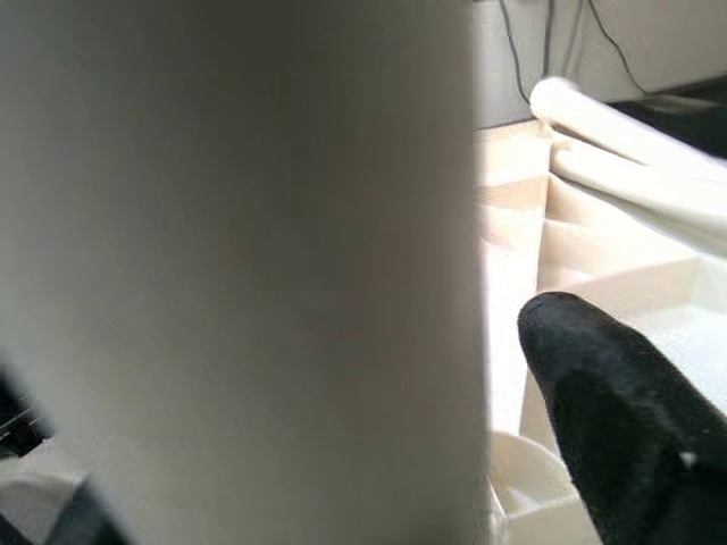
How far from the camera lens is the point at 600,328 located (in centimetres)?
7.3

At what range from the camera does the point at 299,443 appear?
5.4cm

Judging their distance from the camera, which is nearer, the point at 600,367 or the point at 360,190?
the point at 360,190

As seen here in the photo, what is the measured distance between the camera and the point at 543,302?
0.094 m

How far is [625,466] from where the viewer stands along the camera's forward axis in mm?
60

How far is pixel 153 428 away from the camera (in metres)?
0.054

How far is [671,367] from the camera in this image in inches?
2.85

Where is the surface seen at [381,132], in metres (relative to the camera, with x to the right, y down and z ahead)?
(0.001, -0.010, 0.035)

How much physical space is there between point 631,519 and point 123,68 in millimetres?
80

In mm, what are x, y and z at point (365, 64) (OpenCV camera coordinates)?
(0, -14, 32)

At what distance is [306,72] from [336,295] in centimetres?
2.1

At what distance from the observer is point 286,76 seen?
0.039 m

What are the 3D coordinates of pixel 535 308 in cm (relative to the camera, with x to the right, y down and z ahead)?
(3.6, 0.7, 9.6)

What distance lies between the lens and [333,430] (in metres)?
0.054

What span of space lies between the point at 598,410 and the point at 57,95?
0.240 ft

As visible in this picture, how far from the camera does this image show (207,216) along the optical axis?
0.046 meters

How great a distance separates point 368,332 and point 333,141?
2.0 centimetres

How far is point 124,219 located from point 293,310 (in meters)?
0.019

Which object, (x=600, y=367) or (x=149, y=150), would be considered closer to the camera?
(x=149, y=150)
